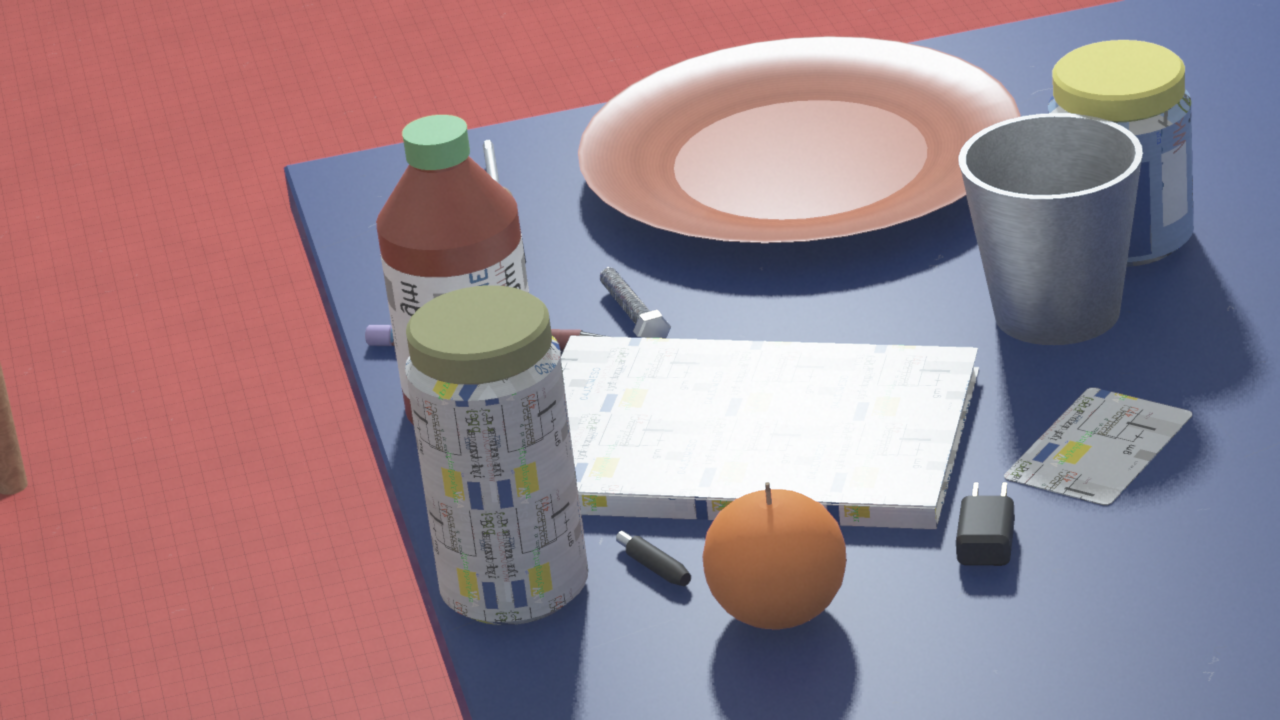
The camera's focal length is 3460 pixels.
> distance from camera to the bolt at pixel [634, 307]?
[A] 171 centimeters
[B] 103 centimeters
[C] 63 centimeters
A
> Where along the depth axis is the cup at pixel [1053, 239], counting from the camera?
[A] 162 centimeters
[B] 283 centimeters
A
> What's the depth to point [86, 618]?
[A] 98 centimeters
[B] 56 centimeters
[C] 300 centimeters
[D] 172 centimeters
C
